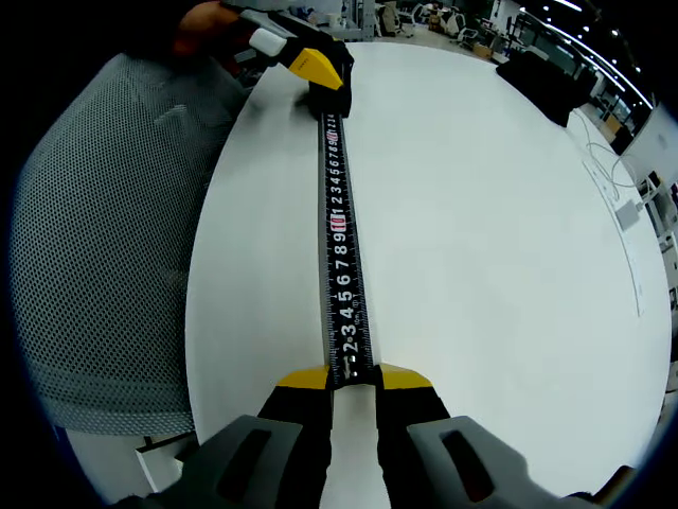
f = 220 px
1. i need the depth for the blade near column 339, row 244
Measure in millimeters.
144 mm
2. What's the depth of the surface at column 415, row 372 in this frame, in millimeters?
92 mm
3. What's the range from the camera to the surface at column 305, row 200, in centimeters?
17.0 cm
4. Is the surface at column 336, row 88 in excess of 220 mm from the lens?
no
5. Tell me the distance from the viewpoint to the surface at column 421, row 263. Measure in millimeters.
148 mm
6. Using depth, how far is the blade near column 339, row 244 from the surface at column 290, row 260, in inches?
1.4 in
